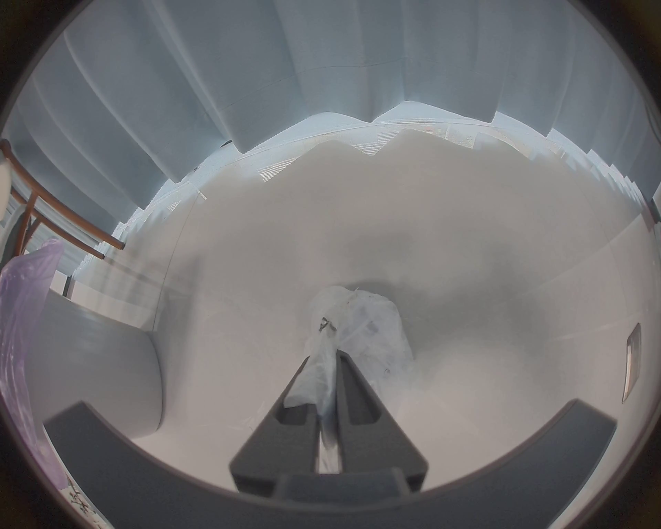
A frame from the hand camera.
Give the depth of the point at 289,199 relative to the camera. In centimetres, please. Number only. 22.1
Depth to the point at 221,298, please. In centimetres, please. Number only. 19.1
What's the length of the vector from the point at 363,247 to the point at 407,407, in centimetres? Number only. 14.2
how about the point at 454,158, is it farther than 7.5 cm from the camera Yes.
